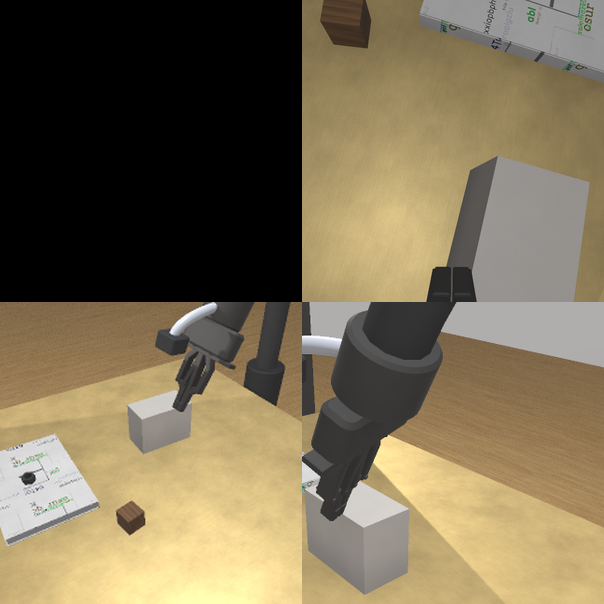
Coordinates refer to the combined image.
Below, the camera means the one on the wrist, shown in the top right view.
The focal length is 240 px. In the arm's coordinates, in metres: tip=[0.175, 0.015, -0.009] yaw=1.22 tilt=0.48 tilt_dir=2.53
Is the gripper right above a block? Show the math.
Block: pixel (520, 232)
Where the gripper would land: (438, 245)
Error right in the image ~ 0.036 m
Error up in the image ~ 0.020 m
Image right, in the arm's axes = (cos(yaw), sin(yaw)) = (cos(1.22), sin(1.22)) = (0.344, 0.939)
Image up, in the arm's axes = (-sin(yaw), cos(yaw)) = (-0.939, 0.344)
Move = error right * image right + error up * image up = 0.036 * (0.344, 0.939) + 0.020 * (-0.939, 0.344) = (-0.006, 0.041) m
Goal = tip + move = (0.175, 0.015) + (-0.006, 0.041) = (0.169, 0.056) m
Distance to move = sqrt((-0.006)**2 + 0.041**2) = 0.041 m
Lined up (within 0.02 m)? 0.041 >= 0.02, so no
